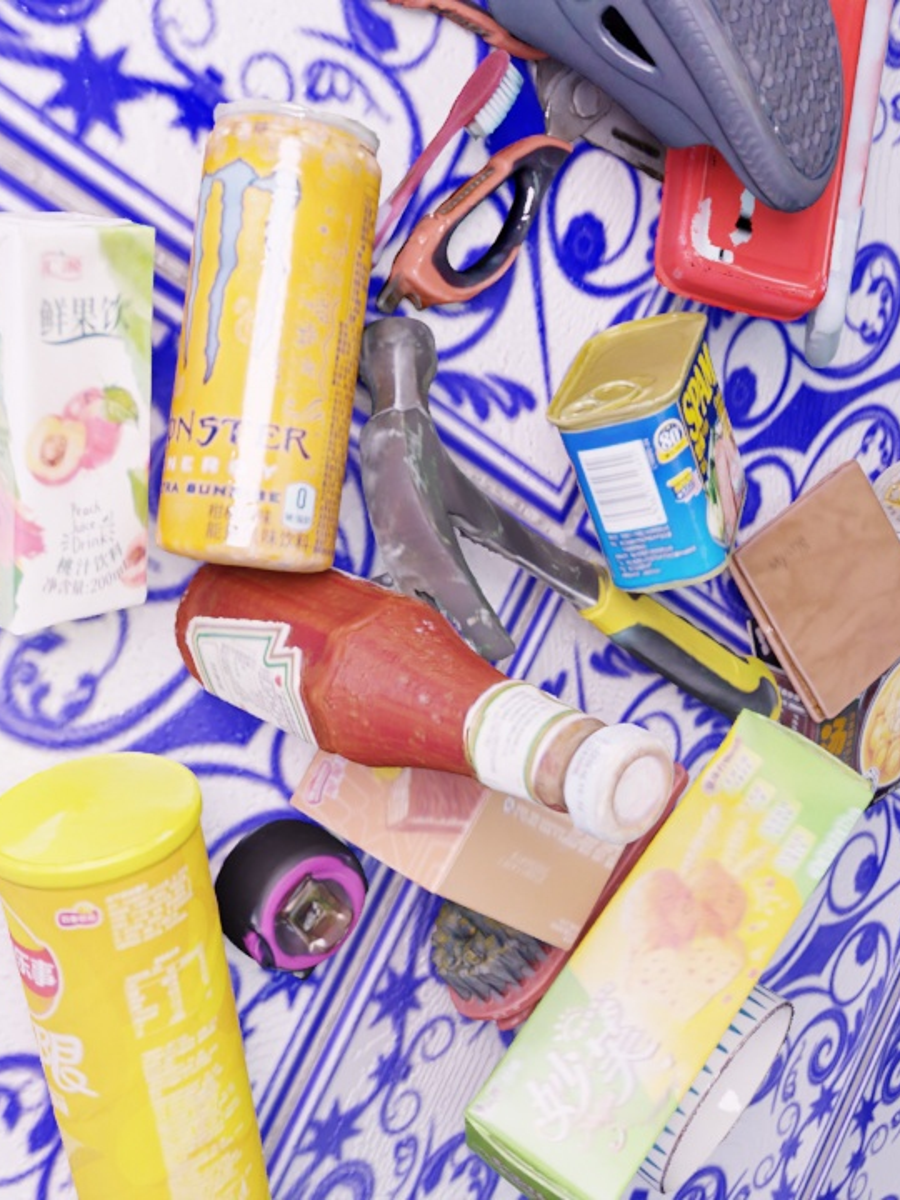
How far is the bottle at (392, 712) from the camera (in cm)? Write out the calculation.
Edge pixels: (178, 605), (672, 784)
Physical size across the view: about 17.2 cm
Size in the image = sqrt((672 - 178)^2 + (784 - 605)^2) = 525 px
Focal length: about 1530 px
Depth = focal length * physical size / size in the image = 1530 * 17.2 / 525 = 50.1 cm
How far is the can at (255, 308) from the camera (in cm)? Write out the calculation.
Edge pixels: (299, 104), (240, 565)
Physical size across the view: about 15.2 cm
Size in the image = sqrt((299 - 240)^2 + (565 - 104)^2) = 465 px
Depth = focal length * physical size / size in the image = 1530 * 15.2 / 465 = 50.0 cm
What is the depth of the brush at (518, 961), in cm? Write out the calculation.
Edge pixels: (678, 764), (497, 1026)
Physical size across the view: about 14.6 cm
Size in the image = sqrt((678 - 497)^2 + (1026 - 764)^2) = 318 px
Depth = focal length * physical size / size in the image = 1530 * 14.6 / 318 = 70.2 cm
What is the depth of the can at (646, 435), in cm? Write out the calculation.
Edge pixels: (615, 325), (679, 587)
Physical size across the view: about 11.3 cm
Size in the image = sqrt((679 - 615)^2 + (587 - 325)^2) = 270 px
Depth = focal length * physical size / size in the image = 1530 * 11.3 / 270 = 64.0 cm
